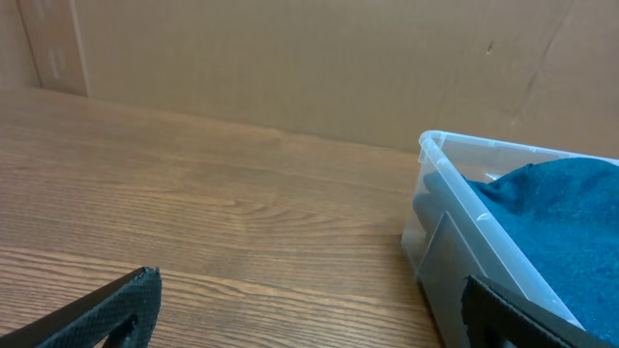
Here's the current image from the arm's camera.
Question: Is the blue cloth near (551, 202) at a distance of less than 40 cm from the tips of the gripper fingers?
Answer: Yes.

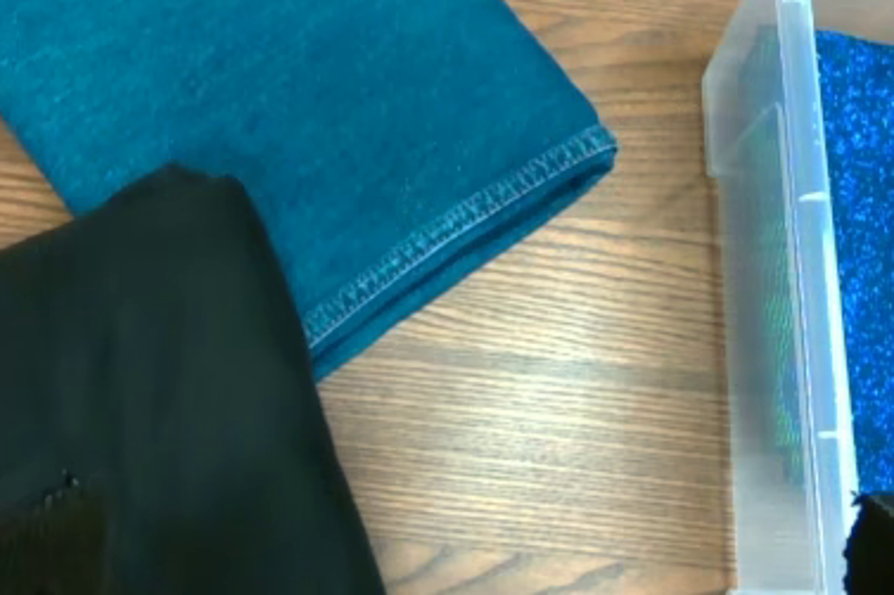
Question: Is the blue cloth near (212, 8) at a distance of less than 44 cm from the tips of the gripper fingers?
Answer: Yes.

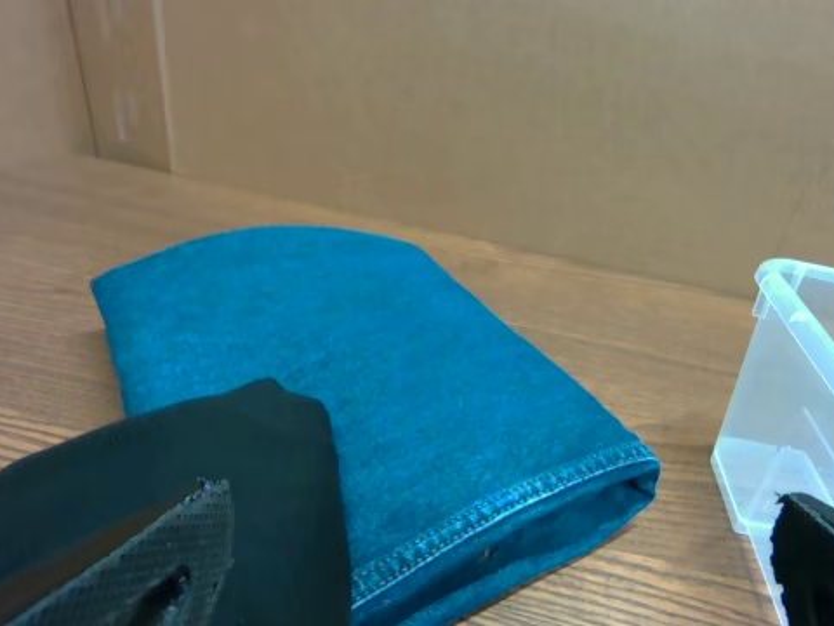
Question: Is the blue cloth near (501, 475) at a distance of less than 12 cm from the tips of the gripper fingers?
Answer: No.

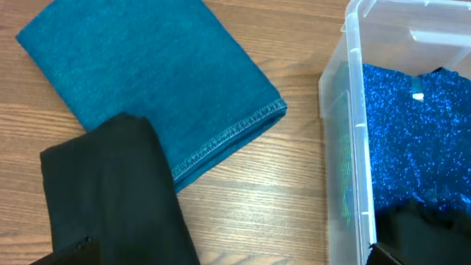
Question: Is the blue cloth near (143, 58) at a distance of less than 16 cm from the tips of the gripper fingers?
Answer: No.

